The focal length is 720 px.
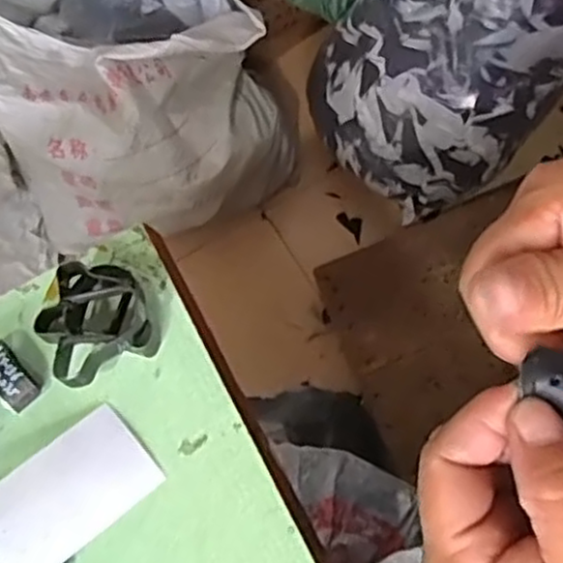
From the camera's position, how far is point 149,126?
135.0 centimetres

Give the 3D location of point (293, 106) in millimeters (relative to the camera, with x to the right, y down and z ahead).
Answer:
(30, -429, 1729)

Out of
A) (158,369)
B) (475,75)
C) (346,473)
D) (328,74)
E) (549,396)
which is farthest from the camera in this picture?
(328,74)

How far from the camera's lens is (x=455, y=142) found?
138.7cm

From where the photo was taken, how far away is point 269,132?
5.037 feet

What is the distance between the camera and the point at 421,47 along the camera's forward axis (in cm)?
134.0

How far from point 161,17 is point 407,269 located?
28.85 inches

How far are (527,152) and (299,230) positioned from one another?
21.99 inches

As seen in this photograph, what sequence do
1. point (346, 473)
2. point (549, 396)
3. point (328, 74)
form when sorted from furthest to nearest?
point (328, 74) > point (346, 473) > point (549, 396)

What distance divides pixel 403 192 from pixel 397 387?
16.84 inches

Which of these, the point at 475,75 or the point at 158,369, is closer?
the point at 158,369

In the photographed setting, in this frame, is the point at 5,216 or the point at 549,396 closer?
the point at 549,396

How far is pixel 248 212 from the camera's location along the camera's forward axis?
1.69 metres

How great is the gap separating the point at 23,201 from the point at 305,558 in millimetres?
1207

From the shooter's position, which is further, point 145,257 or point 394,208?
point 394,208

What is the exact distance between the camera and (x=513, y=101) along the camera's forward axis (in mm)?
1330

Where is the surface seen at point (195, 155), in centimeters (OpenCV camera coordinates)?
(-17.8, -26.3, 146.8)

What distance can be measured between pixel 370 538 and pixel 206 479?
0.20 meters

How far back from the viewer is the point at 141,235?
0.81 meters

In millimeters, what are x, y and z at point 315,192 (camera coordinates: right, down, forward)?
(81, -213, 1680)

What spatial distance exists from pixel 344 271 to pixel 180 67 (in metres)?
0.53

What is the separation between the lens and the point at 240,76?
5.029 ft

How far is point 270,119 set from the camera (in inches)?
61.41
